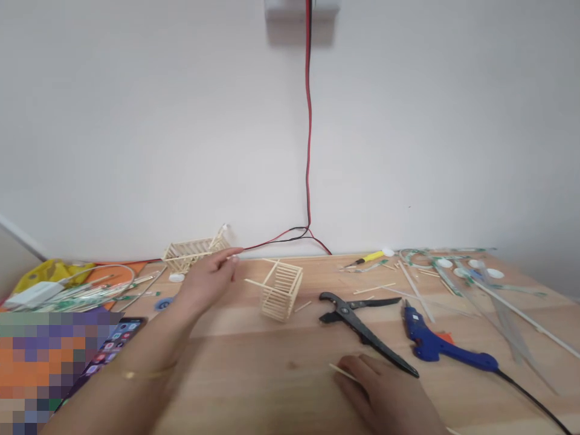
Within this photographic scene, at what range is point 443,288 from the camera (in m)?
0.449

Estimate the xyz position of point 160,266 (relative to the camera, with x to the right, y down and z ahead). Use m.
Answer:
(-0.337, 0.168, 0.484)

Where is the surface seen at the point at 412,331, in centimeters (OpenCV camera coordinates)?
(21.4, 26.5, 34.3)

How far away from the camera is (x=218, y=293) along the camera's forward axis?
0.824 ft

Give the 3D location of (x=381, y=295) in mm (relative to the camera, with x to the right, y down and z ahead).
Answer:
(199, 226, 426)

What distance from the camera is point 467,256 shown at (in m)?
0.544

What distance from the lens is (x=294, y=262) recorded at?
52.1 cm

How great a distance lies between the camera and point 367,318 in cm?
37.0

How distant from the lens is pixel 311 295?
1.390 ft

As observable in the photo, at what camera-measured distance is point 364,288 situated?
1.463ft

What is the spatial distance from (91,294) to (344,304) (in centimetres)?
53.0

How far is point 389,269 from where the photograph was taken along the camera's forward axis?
503mm

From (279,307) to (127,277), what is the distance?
0.389 metres

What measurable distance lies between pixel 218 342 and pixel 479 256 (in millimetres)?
704

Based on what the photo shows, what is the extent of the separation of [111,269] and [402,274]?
28.63 inches

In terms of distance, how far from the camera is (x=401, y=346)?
332 mm

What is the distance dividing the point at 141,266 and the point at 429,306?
681 millimetres
